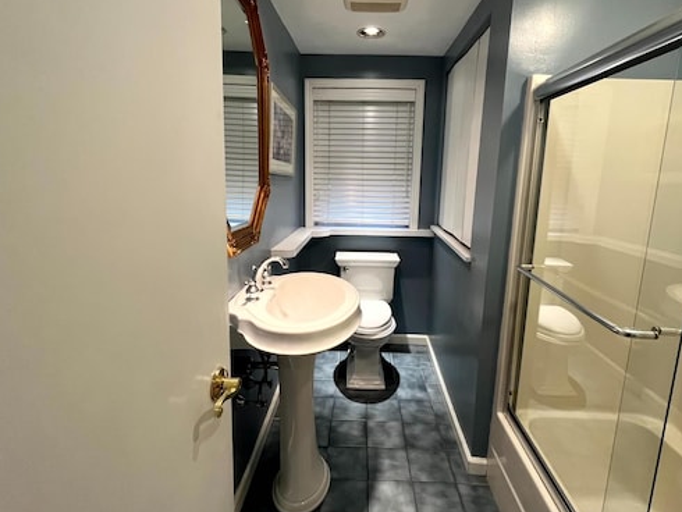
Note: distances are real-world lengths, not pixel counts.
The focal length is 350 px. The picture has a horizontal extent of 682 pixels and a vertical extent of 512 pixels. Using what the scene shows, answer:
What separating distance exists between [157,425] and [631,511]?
152 cm

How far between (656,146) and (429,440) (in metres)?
1.74

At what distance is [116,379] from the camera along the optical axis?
19.7 inches

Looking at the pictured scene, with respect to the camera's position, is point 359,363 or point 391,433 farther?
point 359,363

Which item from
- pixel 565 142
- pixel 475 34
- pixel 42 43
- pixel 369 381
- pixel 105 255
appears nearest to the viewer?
pixel 42 43

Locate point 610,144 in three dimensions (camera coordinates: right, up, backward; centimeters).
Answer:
(111, 46, -134)

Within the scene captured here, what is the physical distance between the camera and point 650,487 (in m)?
1.21

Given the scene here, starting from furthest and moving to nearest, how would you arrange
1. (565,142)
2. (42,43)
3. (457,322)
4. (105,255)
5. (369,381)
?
(369,381) > (457,322) > (565,142) > (105,255) > (42,43)

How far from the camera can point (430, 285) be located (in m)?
2.80

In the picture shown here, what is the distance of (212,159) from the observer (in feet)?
2.38

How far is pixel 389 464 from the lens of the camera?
5.84 ft

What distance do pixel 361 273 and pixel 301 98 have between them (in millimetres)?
1370

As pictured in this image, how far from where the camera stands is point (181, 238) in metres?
0.63

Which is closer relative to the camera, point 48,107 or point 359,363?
point 48,107

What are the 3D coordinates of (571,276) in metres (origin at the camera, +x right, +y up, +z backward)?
(1.00, -0.08, -1.45)

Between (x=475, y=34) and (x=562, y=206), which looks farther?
(x=475, y=34)

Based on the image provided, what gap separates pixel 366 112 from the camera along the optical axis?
2.56m

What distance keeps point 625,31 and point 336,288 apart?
1.57 m

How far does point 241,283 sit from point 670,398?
5.55 ft

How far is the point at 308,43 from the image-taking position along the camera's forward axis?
2253 millimetres

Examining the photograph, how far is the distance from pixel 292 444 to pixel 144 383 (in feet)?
3.87

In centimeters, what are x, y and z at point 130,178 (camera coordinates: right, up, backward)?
(-29, 11, -49)

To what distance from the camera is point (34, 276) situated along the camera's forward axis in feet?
1.20
